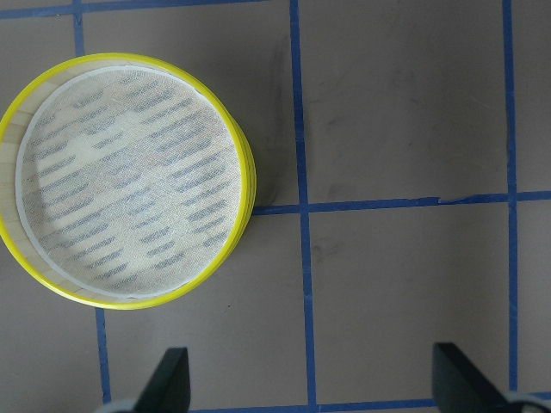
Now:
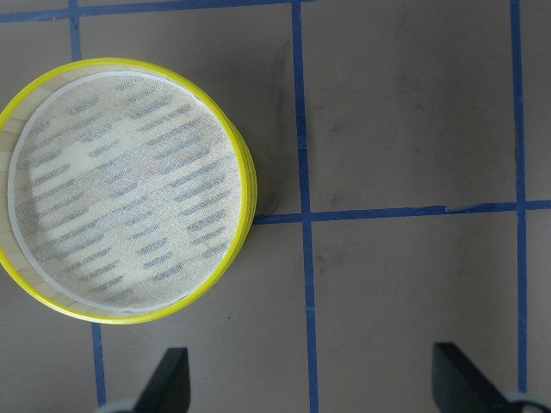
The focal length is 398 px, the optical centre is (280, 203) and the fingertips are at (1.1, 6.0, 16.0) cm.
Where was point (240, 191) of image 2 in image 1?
[239, 181]
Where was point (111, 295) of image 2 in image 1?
[116, 282]
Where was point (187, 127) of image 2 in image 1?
[188, 120]
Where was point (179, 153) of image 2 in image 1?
[181, 145]
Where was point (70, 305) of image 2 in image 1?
[76, 292]
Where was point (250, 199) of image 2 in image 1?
[249, 189]
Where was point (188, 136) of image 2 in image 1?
[189, 128]
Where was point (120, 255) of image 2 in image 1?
[125, 244]
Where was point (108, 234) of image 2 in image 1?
[113, 223]
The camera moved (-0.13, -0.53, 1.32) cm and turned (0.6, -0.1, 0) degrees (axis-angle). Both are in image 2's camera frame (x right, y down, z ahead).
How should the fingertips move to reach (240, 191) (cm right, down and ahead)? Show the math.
Same point in image 1: (239, 181)
Lens distortion: small
Corrected for the turn = (239, 181) rotated by (-0.6, 0.1, 0) degrees = (240, 185)
Shift in y = 185 - 191 = -6 px, too small to triangulate
Estimated depth ≈ 35.2 cm
Right of the camera = (x - centre x) × depth / focal length = (240 - 280) × 35.2 / 398 = -3.5 cm
Down from the camera = (y - centre y) × depth / focal length = (191 - 203) × 35.2 / 398 = -1.1 cm
From the fingertips = (right, down, depth) - fingertips = (-3.5, -1.1, 35.2) - (1.1, 6.0, 16.0) = (-4.6, -7.1, 19.2) cm
Between the fingers? no
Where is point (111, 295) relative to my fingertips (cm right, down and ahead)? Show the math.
Same point in image 1: (116, 282)
Lens distortion: small
Corrected for the turn = (116, 282) rotated by (-0.6, 0.1, 0) degrees = (116, 286)
Shift in y = 286 - 295 = -9 px, too small to triangulate
Estimated depth ≈ 35.7 cm
Right of the camera = (x - centre x) × depth / focal length = (111 - 280) × 35.7 / 398 = -15.2 cm
Down from the camera = (y - centre y) × depth / focal length = (295 - 203) × 35.7 / 398 = 8.3 cm
From the fingertips = (right, down, depth) - fingertips = (-15.2, 8.3, 35.7) - (1.1, 6.0, 16.0) = (-16.3, 2.3, 19.7) cm
Between the fingers? no
